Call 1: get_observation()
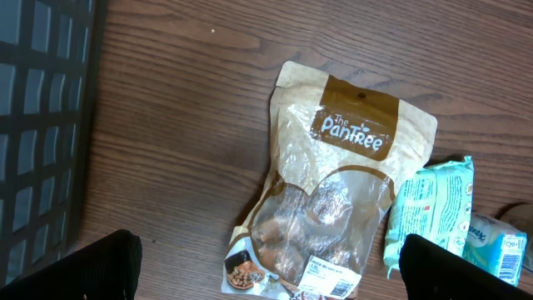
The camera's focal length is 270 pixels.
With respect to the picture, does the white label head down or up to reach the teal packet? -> up
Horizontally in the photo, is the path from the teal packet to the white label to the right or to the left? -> left
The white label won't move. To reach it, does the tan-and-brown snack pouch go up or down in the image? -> down
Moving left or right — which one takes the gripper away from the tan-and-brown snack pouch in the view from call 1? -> left
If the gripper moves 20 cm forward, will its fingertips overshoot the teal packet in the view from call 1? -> yes
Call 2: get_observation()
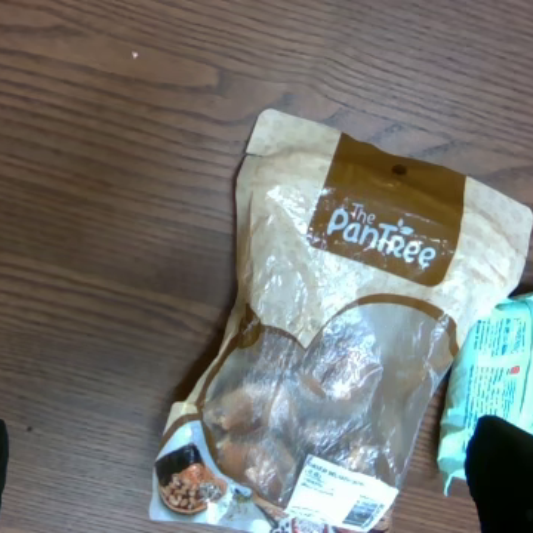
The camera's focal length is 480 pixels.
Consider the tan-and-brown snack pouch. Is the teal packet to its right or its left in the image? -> right
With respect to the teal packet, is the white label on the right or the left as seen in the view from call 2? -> left
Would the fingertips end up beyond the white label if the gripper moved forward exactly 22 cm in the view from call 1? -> yes
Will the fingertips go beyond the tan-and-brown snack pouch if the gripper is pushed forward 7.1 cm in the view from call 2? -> no
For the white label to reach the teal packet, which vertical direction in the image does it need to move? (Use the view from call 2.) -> up
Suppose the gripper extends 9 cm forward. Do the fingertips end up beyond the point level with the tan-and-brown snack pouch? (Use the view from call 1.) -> no
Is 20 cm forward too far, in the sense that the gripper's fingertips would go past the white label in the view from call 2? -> yes
